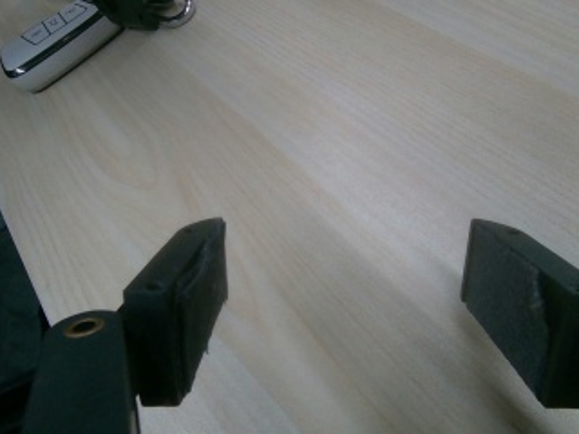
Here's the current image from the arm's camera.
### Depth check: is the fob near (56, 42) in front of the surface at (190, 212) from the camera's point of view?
No

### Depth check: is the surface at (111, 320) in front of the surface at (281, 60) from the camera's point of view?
Yes

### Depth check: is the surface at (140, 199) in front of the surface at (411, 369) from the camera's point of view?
No

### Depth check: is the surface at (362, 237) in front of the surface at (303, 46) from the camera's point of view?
Yes

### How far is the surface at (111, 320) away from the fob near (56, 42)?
206 mm

